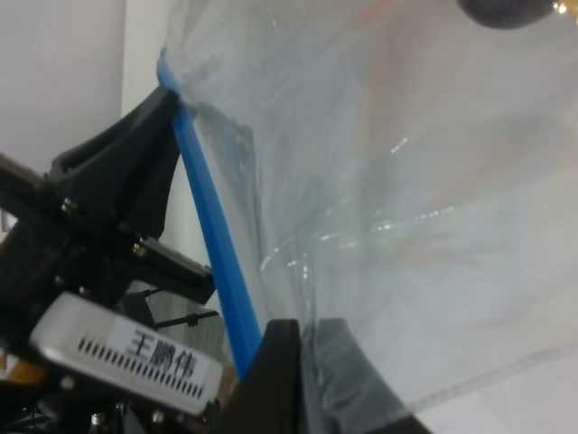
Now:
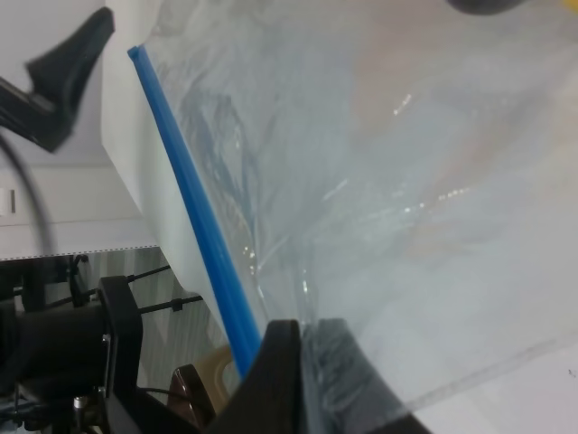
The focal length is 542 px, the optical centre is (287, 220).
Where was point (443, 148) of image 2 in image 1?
[459, 168]
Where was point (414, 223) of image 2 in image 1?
[431, 242]
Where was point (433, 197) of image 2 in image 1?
[449, 216]
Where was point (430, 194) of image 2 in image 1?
[446, 213]
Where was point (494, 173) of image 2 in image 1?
[510, 192]
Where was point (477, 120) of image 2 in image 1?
[492, 140]
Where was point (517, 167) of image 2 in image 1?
[533, 187]
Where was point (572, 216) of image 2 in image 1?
out of view
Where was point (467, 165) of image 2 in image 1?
[483, 185]
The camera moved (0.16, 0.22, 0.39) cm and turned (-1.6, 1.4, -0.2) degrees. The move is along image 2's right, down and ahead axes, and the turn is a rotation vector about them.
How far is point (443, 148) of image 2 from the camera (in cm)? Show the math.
Same point in image 1: (459, 168)
Lens distortion: small
Without the rotation = (459, 168) rotated by (1.6, -1.4, 0.2) degrees = (445, 154)
Parallax in y = 154 - 148 = 6 px, too small to triangulate
Depth ≈ 28.1 cm
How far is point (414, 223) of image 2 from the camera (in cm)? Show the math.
Same point in image 1: (431, 242)
Lens distortion: small
Without the rotation = (431, 242) rotated by (1.6, -1.4, 0.2) degrees = (417, 227)
Parallax in y = 227 - 223 = 4 px, too small to triangulate
Depth ≈ 29.2 cm
